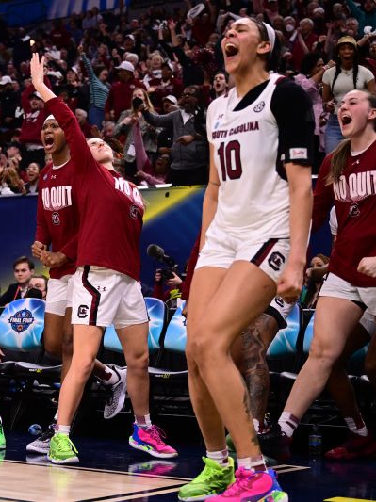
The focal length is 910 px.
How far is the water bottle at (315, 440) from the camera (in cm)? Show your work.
Opposite edges: (315, 424), (315, 456)
Real size ≈ 20.8 cm
Apparent size = 456 - 424 = 32 px
Depth = focal length × real size / apparent size = 910 × 20.8 / 32 = 591.5 cm
